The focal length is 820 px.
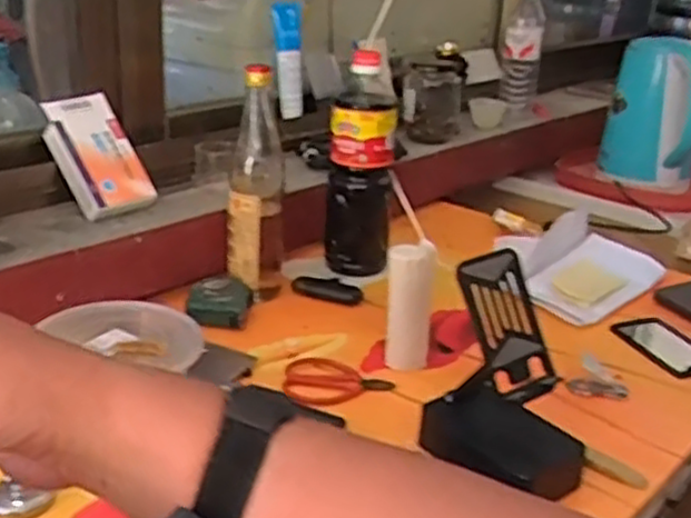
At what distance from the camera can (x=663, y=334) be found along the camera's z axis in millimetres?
901

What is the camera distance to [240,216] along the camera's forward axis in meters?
0.893

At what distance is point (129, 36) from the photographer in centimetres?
93.4

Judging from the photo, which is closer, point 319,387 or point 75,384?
point 75,384

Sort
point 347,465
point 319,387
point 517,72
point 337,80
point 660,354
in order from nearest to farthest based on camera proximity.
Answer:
point 347,465, point 319,387, point 660,354, point 337,80, point 517,72

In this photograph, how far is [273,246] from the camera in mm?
948

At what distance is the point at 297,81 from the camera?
113.8cm

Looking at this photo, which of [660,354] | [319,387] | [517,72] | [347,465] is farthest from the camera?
[517,72]

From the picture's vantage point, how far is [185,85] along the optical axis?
1.489 m

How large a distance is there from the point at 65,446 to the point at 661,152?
1323mm

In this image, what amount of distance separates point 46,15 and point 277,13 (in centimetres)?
33.6

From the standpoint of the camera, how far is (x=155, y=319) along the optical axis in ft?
2.326

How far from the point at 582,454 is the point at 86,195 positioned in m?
0.550

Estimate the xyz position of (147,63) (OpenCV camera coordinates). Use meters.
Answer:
(-0.233, -0.230, 0.959)

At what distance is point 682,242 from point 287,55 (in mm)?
587

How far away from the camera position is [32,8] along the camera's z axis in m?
1.161

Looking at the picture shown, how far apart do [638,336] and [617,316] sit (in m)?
0.041

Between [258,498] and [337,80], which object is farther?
[337,80]

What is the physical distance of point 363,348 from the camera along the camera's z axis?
84.6 cm

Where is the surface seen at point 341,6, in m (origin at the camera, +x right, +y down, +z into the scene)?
(-0.008, -0.449, 1.455)

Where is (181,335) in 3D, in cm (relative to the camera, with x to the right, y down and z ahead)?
(-13.9, 6.5, 69.4)

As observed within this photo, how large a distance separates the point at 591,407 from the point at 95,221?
534 millimetres

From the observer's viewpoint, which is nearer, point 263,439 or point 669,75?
point 263,439
